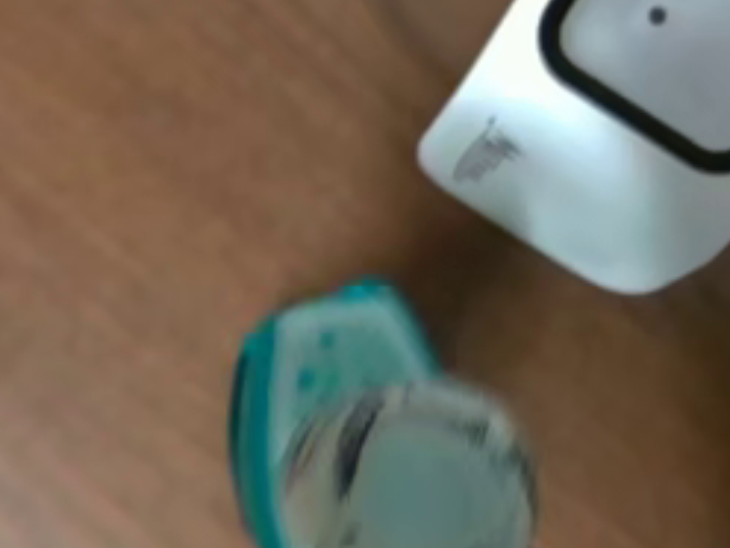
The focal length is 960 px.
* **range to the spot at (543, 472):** 12.1 inches
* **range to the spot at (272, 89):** 12.2 inches
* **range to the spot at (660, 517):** 12.3 inches
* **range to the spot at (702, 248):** 10.8 inches
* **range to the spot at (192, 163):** 11.9 inches
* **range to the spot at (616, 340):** 12.6 inches
